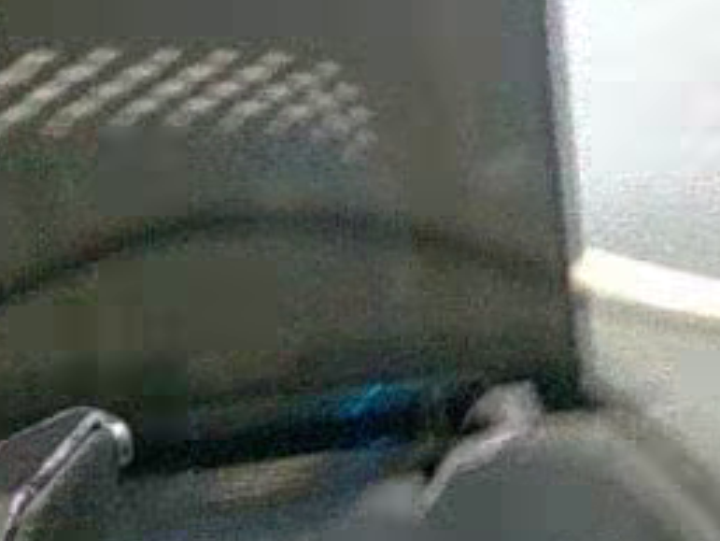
pixel <37, 539> vs pixel <684, 93>, which is further away
Answer: Pixel <684, 93>
Say the depth of pixel <477, 96>.
Answer: 0.416 metres
please estimate depth for pixel <205, 49>
Answer: 0.383 metres
Of pixel <306, 102> and pixel <698, 91>, is the latter farther from the camera?
Answer: Yes
What's the camera depth reading for pixel <102, 74>?
Answer: 0.376 metres
